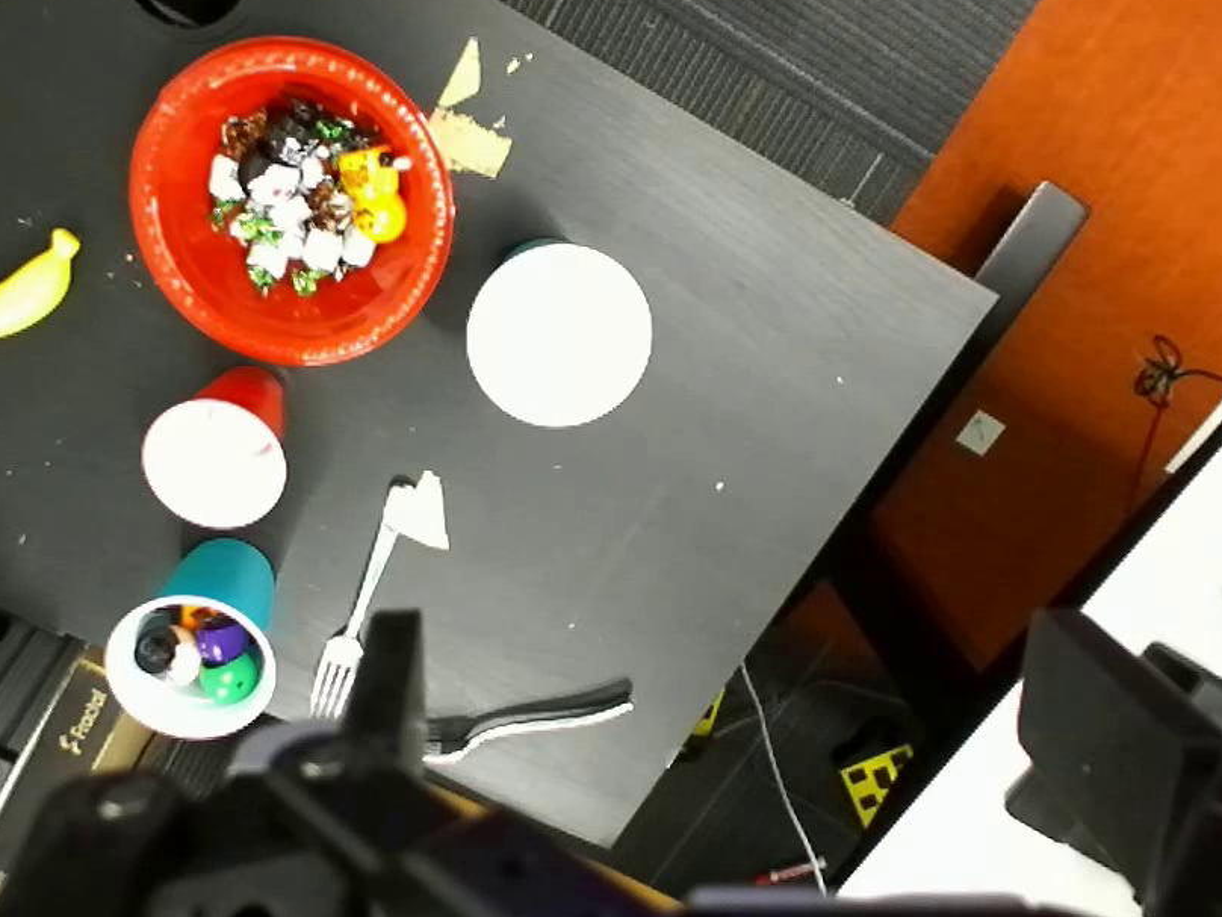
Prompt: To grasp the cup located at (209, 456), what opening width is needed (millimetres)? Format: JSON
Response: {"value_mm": 78}

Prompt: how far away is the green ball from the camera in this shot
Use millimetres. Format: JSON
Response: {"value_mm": 687}

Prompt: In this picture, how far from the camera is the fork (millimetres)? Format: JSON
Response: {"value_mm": 793}

